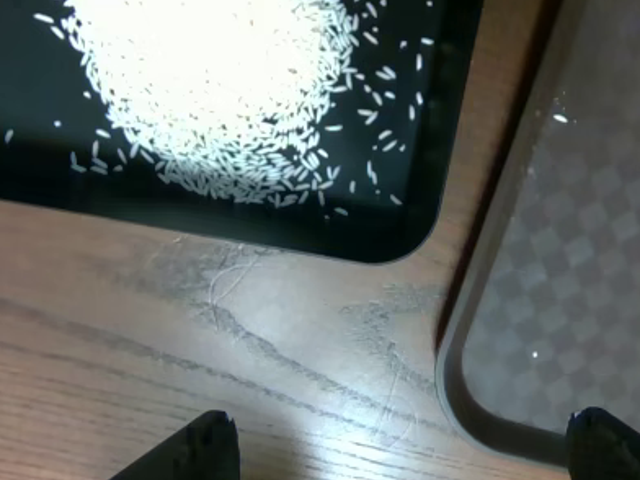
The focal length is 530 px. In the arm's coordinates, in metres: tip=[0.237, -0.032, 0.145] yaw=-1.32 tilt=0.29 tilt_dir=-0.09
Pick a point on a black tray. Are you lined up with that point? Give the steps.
Black tray: pixel (15, 87)
Going straight down, the gripper lands at: (366, 273)
Offset right in the picture ≈ -0.145 m
Offset up in the picture ≈ 0.075 m
Picture right, in the arm's axes = (cos(yaw), sin(yaw)) = (cos(-1.32), sin(-1.32)) = (0.248, -0.969)
Picture up, in the arm's axes = (-sin(yaw), cos(yaw)) = (0.969, 0.248)
Move = offset right × picture right + offset up × picture up = -0.145 × (0.248, -0.969) + 0.075 × (0.969, 0.248) = (0.037, 0.159) m
Goal = tip + move = (0.237, -0.032) + (0.037, 0.159) = (0.274, 0.127) m
Length of the move = √(0.037² + 0.159²) = 0.163 m
Lined up (within 0.02 m)? 0.163 ≥ 0.02, so no
